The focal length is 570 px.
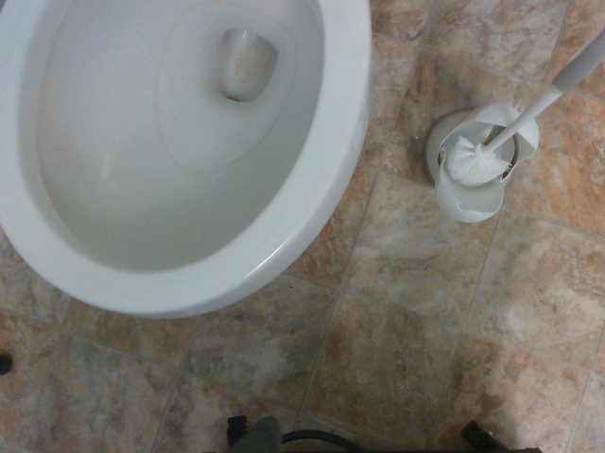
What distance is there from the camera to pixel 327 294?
0.89 meters

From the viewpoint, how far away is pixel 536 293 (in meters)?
0.87

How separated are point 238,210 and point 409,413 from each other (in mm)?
460

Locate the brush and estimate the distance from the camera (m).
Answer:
(477, 159), 0.773 m

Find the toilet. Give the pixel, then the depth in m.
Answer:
(321, 189), 0.518 m

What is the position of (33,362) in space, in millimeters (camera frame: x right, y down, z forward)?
(-419, 222, 898)

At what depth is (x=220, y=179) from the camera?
68.2 cm

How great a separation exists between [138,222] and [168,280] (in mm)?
124

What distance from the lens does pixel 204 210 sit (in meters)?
0.64

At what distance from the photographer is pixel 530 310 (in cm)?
87.3

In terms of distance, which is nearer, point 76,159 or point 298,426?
point 76,159

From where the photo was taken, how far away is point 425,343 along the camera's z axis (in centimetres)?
87.8

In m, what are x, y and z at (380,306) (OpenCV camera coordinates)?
(0.118, 0.133, 0.883)

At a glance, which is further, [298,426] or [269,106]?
[298,426]

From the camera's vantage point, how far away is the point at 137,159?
67.4cm

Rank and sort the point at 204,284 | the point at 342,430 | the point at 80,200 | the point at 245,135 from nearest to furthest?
the point at 204,284 < the point at 80,200 < the point at 245,135 < the point at 342,430

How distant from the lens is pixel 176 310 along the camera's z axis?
51.7 centimetres

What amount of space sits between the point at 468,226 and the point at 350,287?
20.4 cm

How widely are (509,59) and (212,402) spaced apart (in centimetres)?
69.9
